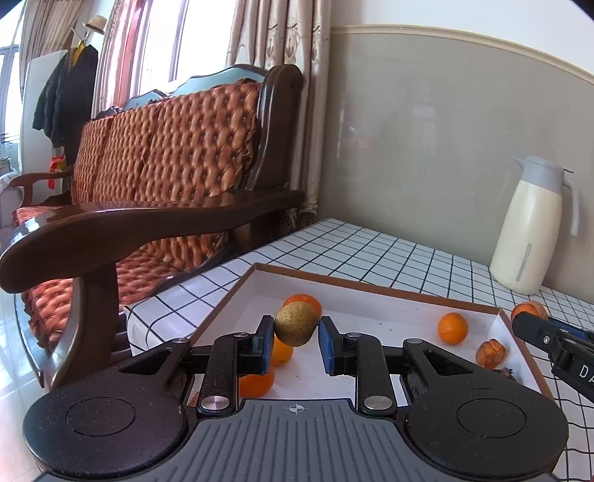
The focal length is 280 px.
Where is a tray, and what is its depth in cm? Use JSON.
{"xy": [386, 313], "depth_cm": 32.5}
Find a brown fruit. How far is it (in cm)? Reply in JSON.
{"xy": [492, 352], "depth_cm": 23.9}
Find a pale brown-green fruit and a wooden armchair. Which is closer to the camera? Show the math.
Pale brown-green fruit: at (296, 322), depth ≈ 13.8 cm
Wooden armchair: at (176, 180), depth ≈ 72.9 cm
Compare the depths: 13.8 < 72.9
Closer: pale brown-green fruit
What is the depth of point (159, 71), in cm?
119.7
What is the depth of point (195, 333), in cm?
21.8
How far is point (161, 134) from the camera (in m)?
0.80
